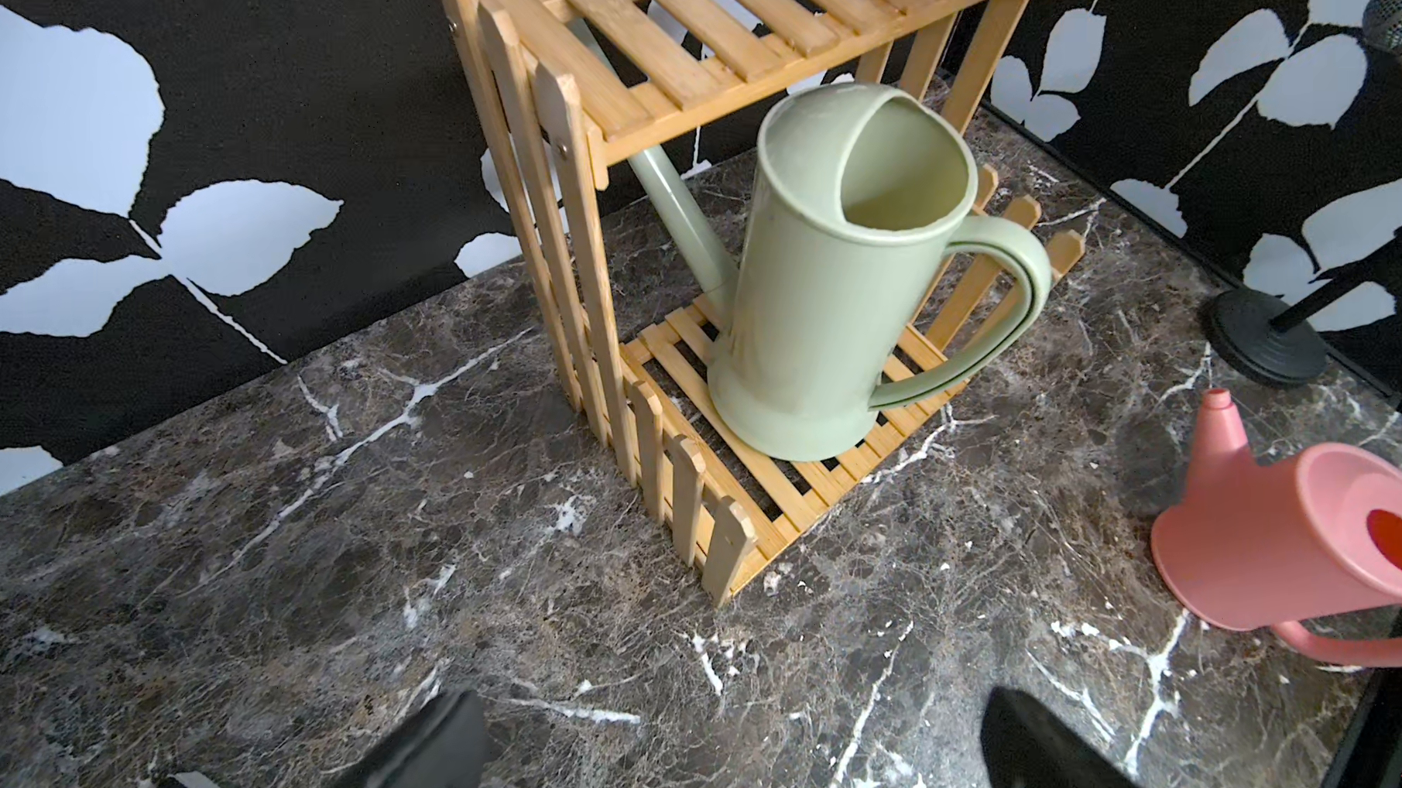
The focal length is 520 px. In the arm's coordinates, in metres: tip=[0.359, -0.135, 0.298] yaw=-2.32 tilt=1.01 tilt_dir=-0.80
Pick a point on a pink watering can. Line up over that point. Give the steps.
Pink watering can: at (1308, 536)
Spot straight below the gripper: (697, 740)
Offset right in the picture ≈ 0.369 m
Offset up in the picture ≈ 0.097 m
Picture right, in the arm's axes = (cos(yaw), sin(yaw)) = (cos(-2.32), sin(-2.32)) = (-0.681, -0.732)
Picture up, in the arm's axes = (-sin(yaw), cos(yaw)) = (0.732, -0.681)
Move = offset right · picture right + offset up · picture up = 0.369 · (-0.681, -0.732) + 0.097 · (0.732, -0.681) = (-0.180, -0.336) m
Goal = tip + move = (0.359, -0.135) + (-0.180, -0.336) = (0.179, -0.471) m
Distance to move = √((-0.180)² + (-0.336)²) = 0.381 m
Already lined up (within 0.02 m)? 0.381 ≥ 0.02, so no
